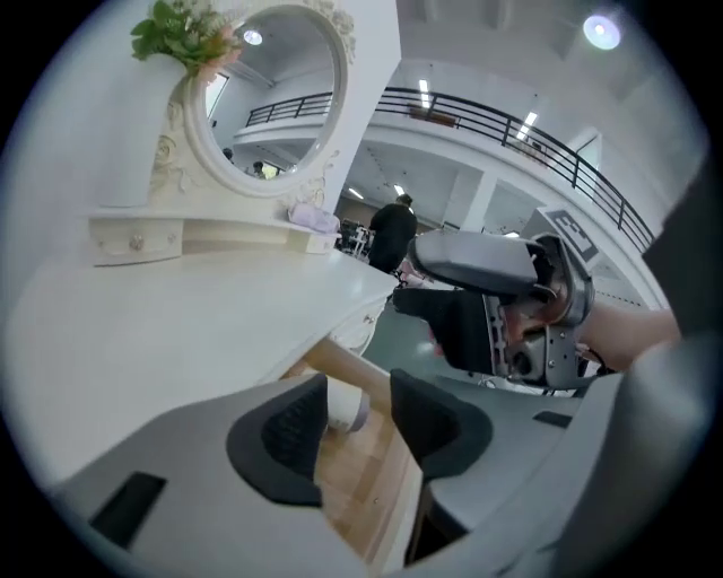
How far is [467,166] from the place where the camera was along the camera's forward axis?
1847mm

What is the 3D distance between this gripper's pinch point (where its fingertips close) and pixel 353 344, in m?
0.437

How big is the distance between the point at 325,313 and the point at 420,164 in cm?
346.2

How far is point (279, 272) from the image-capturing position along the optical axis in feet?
1.179

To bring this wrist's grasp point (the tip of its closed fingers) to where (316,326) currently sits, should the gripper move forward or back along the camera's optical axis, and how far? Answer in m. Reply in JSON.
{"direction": "forward", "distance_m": 0.138}

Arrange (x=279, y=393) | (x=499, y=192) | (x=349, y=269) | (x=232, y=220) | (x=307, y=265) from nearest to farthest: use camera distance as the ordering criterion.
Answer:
(x=279, y=393) → (x=232, y=220) → (x=307, y=265) → (x=349, y=269) → (x=499, y=192)

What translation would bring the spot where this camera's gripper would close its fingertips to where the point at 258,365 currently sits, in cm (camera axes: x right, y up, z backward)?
(-11.3, -2.9, -4.1)

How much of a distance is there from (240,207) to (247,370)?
0.438 metres

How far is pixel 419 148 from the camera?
1.999 m

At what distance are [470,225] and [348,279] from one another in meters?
2.215

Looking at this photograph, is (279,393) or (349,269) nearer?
(279,393)

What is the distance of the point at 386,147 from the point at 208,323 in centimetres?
329.0

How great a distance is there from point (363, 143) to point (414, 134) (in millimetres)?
1002

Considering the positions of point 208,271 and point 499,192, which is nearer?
point 208,271

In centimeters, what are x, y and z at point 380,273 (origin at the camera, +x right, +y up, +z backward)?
(8.8, 5.1, -72.1)

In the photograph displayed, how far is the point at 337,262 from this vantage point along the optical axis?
62.3 cm

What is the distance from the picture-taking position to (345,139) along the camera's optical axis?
22.33 inches

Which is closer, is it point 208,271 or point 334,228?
point 208,271

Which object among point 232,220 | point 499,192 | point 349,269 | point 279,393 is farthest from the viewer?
point 499,192

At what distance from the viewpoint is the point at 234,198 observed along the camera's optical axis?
0.355m

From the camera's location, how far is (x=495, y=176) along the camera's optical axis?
1.670 metres

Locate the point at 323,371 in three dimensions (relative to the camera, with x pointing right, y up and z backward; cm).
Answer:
(-7.6, -18.3, -33.3)

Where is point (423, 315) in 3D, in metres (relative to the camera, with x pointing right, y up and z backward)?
(0.061, -0.029, -0.155)

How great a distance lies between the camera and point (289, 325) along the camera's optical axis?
227 mm

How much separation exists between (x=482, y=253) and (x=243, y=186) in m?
0.517

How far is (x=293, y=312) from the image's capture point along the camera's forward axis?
10.13 inches

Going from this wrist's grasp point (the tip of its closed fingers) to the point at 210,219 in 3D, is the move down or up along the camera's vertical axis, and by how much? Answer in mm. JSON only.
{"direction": "up", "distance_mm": 177}
